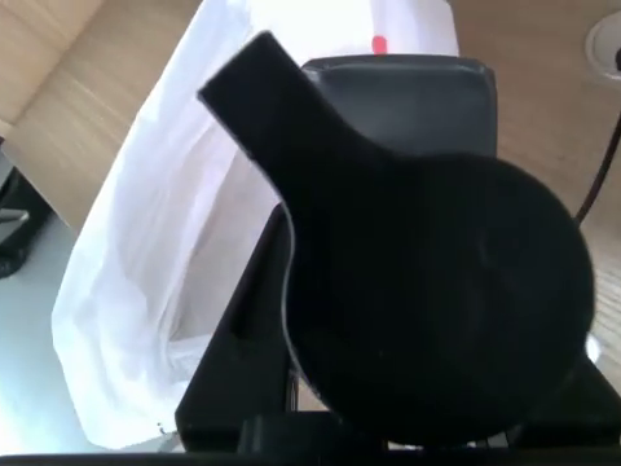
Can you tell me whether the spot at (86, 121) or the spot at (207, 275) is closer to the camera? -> the spot at (207, 275)
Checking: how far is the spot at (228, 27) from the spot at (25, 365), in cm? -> 145 cm
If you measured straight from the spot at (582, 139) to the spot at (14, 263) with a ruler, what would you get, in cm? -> 172 cm
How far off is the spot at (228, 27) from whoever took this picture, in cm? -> 31 cm
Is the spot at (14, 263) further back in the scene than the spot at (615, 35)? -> yes
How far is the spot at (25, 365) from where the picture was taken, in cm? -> 136 cm
